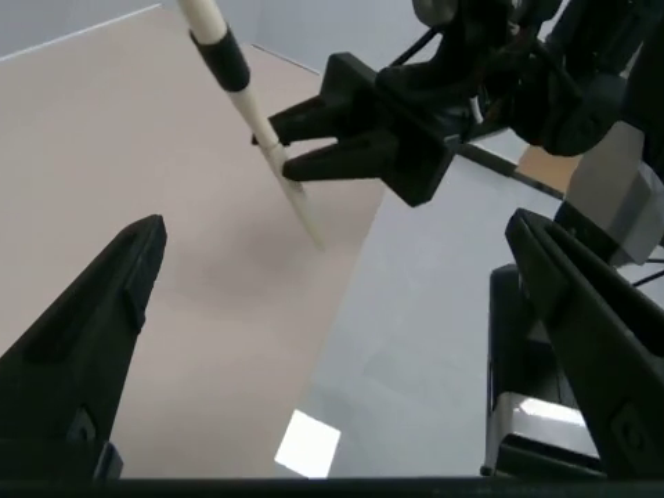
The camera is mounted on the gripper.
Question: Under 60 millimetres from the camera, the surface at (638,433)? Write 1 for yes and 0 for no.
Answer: 0

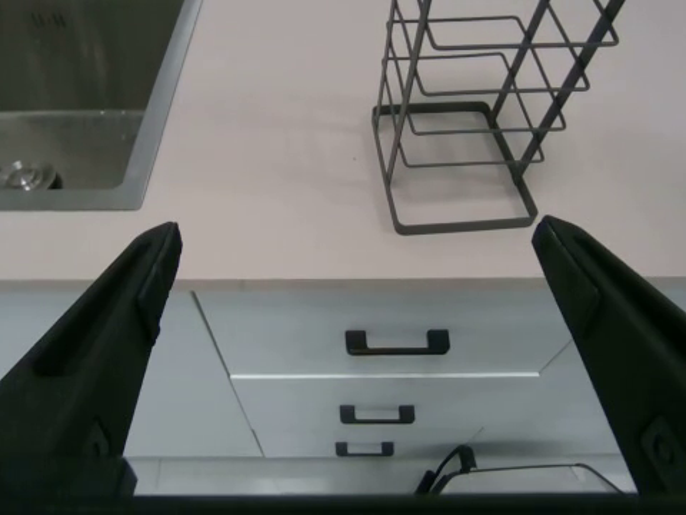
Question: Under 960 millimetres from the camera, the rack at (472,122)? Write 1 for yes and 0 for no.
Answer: 1

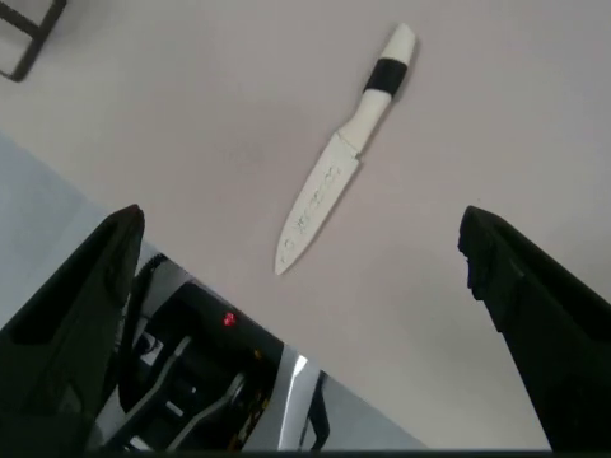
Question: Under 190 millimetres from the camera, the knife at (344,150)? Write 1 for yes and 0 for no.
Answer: 0

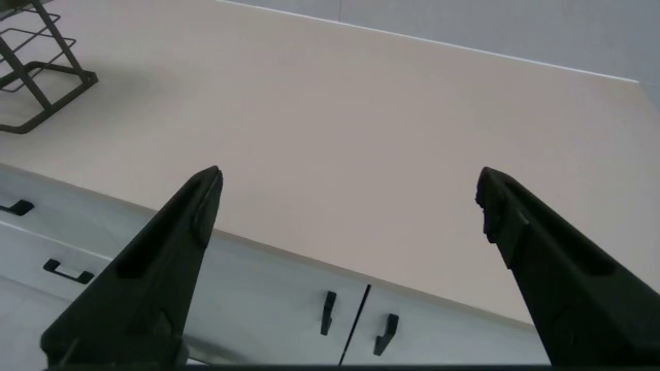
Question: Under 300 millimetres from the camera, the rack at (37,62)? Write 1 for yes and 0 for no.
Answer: 0

